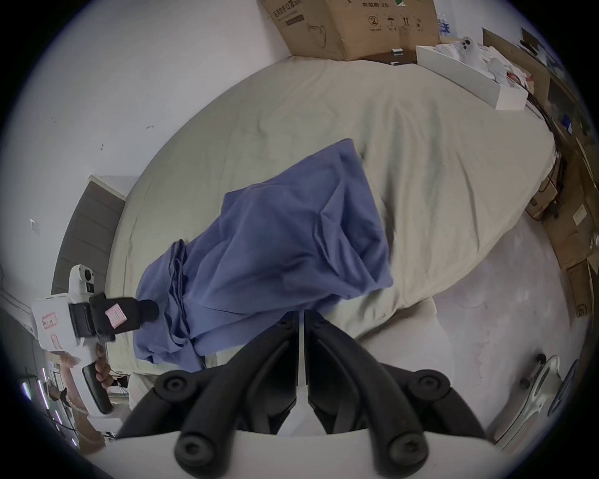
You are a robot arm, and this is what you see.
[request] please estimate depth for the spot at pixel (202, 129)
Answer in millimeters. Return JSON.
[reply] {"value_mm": 501}
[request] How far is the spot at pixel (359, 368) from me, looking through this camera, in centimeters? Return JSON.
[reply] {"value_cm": 5.3}
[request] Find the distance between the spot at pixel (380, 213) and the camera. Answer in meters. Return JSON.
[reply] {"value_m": 0.164}
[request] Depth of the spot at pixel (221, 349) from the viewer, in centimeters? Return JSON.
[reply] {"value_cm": 17.3}
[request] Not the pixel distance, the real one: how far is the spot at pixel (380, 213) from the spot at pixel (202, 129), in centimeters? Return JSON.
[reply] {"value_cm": 66.5}
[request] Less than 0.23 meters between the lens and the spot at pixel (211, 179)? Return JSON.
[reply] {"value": false}
